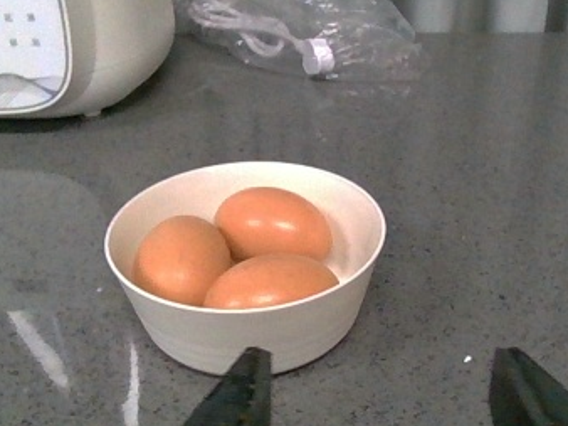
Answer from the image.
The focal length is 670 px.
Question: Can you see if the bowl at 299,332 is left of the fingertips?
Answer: Yes

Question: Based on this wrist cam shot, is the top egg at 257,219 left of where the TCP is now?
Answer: Yes

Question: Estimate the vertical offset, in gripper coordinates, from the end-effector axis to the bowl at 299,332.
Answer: Down: 9.4 cm

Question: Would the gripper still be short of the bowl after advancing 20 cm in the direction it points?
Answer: No

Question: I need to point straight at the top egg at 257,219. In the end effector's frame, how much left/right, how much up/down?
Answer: Left: 3.4 cm, down: 8.4 cm

